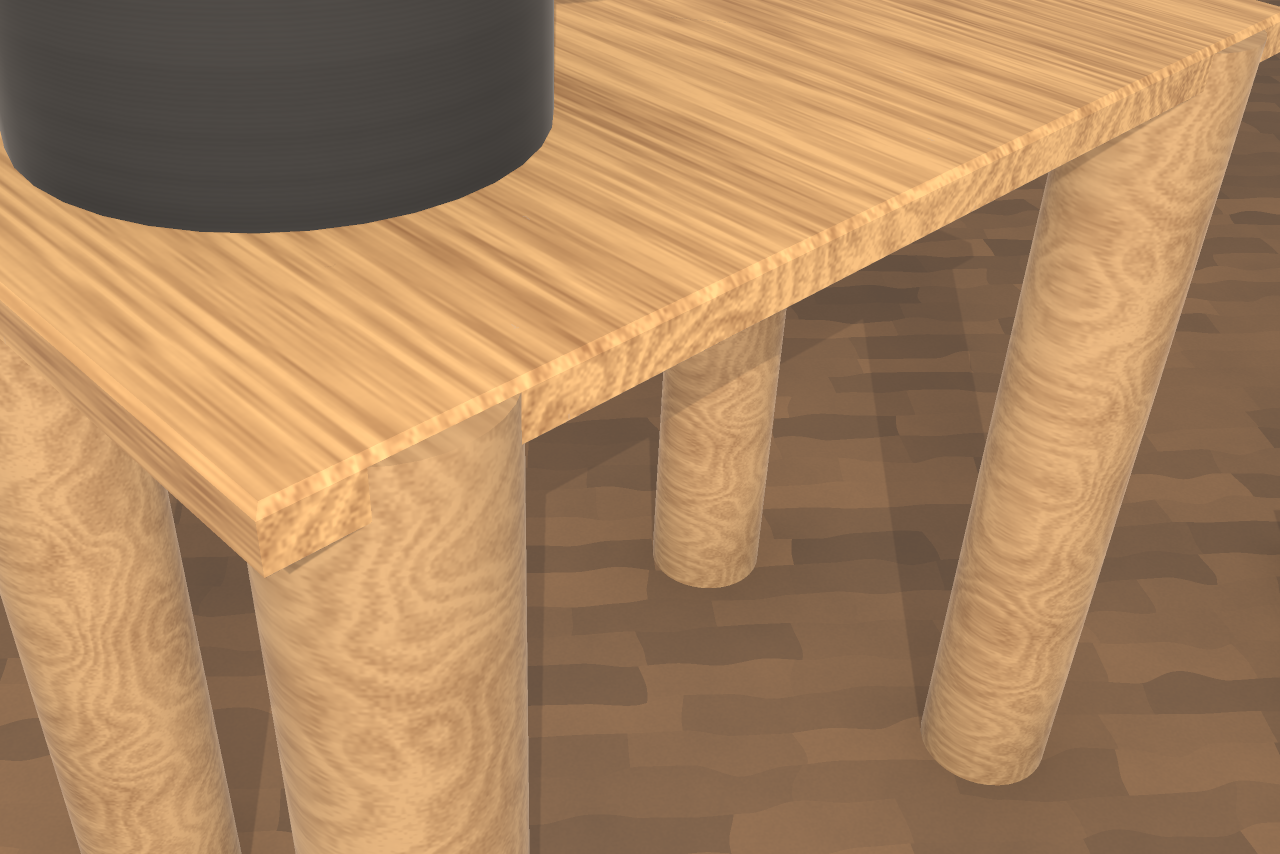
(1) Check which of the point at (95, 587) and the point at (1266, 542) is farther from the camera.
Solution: the point at (1266, 542)
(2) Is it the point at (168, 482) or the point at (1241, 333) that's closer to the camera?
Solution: the point at (168, 482)
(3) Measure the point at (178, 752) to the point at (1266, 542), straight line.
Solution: 29.1 cm
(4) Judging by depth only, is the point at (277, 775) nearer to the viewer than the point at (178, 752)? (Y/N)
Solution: N
